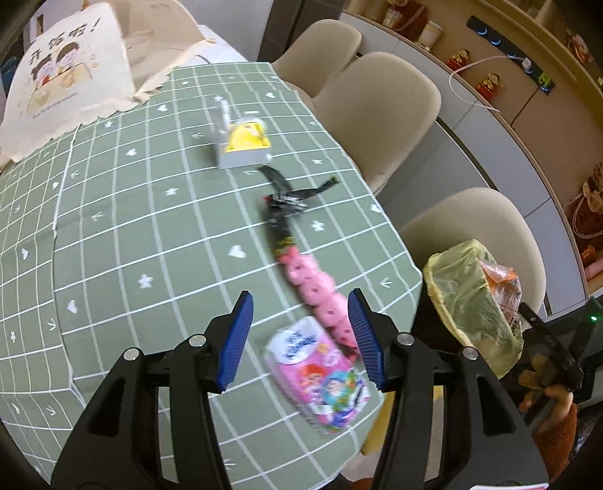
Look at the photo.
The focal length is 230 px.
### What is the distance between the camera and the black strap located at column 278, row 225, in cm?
23.1 centimeters

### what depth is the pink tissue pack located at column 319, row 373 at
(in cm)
18.0 centimeters

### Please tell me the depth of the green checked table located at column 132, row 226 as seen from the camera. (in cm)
20.1 centimeters

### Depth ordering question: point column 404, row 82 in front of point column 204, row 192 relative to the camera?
no

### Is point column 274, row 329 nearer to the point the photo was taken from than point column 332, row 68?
yes

